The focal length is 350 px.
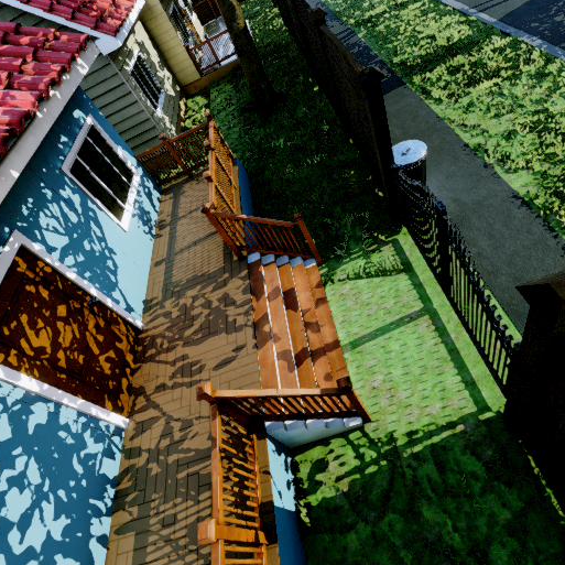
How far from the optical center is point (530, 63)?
24.8 feet

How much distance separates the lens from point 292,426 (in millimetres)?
4090

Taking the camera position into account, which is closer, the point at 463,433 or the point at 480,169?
the point at 463,433

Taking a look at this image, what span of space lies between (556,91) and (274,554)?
914cm

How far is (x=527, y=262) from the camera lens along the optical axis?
4873 mm

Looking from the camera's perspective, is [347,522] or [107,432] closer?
[347,522]

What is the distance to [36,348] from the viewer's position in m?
4.13

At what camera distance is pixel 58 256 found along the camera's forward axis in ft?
16.1

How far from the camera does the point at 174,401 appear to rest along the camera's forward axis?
475 centimetres

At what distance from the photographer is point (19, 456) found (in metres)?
3.47

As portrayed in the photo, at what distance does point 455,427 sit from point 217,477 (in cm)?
276

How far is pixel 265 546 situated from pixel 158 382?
2624mm

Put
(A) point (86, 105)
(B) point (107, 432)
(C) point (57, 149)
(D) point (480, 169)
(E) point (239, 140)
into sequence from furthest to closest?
1. (E) point (239, 140)
2. (A) point (86, 105)
3. (D) point (480, 169)
4. (C) point (57, 149)
5. (B) point (107, 432)

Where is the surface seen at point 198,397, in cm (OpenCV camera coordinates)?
(-75, 104, 320)

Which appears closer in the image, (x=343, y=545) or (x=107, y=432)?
(x=343, y=545)

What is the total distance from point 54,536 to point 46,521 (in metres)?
0.17

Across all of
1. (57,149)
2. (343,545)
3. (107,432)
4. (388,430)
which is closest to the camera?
(343,545)

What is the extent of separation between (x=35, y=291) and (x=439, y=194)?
637 centimetres

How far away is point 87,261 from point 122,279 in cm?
71

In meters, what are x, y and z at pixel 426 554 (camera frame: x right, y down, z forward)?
(1.45, 2.72, 3.37)

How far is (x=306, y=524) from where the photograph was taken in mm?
3898

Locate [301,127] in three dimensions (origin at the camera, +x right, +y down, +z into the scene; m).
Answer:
(0.52, -4.10, 9.43)

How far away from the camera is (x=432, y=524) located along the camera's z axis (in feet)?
11.5
